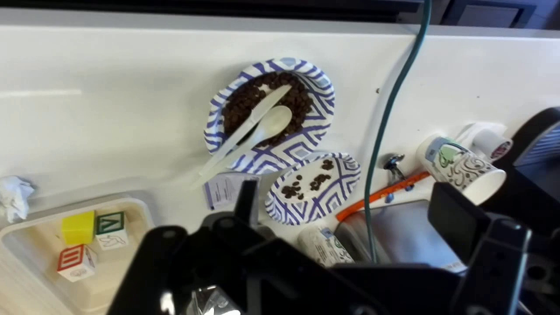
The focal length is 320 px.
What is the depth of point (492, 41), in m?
0.445
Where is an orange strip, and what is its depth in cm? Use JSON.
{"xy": [381, 194], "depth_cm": 59.1}
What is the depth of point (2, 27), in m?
0.241
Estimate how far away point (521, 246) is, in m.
0.099
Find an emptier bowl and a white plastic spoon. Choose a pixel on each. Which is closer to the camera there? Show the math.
Emptier bowl: pixel (324, 199), depth: about 52.0 cm
White plastic spoon: pixel (275, 120), depth: about 37.6 cm
Depths: 37.6 < 52.0
Closer: white plastic spoon
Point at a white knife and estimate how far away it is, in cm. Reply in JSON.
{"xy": [262, 106], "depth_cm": 35.3}
